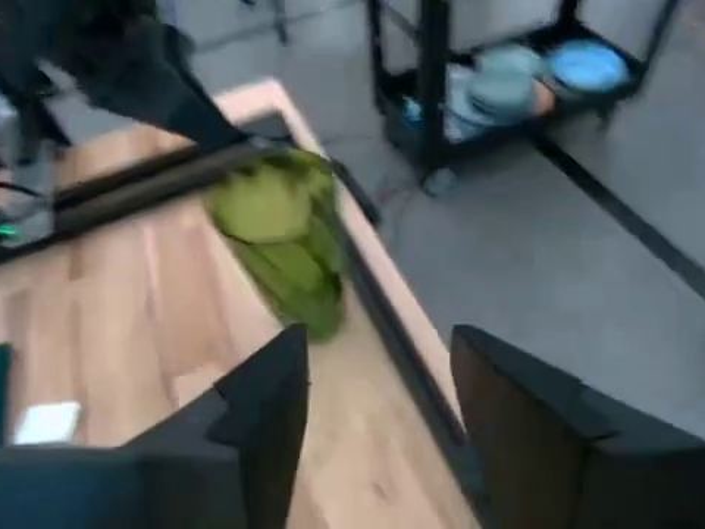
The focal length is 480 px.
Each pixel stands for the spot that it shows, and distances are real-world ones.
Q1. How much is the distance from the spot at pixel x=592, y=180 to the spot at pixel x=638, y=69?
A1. 0.35 m

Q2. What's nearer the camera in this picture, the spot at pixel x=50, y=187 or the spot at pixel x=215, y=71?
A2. the spot at pixel x=50, y=187

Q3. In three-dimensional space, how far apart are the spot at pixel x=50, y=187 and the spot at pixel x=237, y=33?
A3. 2.06 m

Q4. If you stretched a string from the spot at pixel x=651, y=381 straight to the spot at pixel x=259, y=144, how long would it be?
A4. 1.09 m

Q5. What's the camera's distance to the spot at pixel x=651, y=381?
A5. 1.15 m

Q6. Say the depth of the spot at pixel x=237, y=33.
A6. 2.33 m

